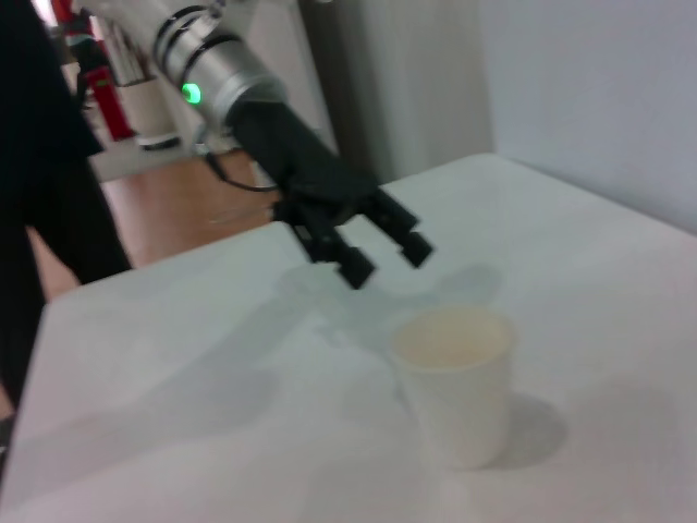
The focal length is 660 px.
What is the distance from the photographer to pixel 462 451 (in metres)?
0.399

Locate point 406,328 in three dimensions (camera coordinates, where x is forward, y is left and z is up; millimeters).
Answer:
(419, -32, -41)

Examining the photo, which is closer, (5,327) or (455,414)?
(455,414)

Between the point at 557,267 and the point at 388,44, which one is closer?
the point at 557,267

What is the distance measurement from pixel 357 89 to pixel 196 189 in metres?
1.527

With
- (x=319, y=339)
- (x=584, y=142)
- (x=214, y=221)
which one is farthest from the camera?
(x=214, y=221)

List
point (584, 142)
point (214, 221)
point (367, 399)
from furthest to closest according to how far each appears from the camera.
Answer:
point (214, 221), point (584, 142), point (367, 399)

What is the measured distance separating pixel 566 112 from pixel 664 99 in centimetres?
14.3

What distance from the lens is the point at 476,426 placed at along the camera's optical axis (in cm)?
38.7

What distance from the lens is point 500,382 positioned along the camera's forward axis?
1.242 feet

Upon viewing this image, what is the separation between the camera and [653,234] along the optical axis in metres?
0.605

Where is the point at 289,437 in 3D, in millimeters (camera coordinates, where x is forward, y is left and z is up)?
(470, 47, -124)

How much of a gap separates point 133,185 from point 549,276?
3.109m

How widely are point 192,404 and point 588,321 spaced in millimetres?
320

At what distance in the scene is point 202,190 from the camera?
3.063 metres

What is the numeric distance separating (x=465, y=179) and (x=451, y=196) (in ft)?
0.168

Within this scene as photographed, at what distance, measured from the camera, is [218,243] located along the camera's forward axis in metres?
0.821

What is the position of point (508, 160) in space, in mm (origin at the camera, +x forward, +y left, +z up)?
(849, -195, 132)

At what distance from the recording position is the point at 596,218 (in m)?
0.659

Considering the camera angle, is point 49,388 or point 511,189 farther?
point 511,189

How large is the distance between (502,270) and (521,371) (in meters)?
0.152

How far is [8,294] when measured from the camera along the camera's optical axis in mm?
1388

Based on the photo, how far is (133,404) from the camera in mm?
552
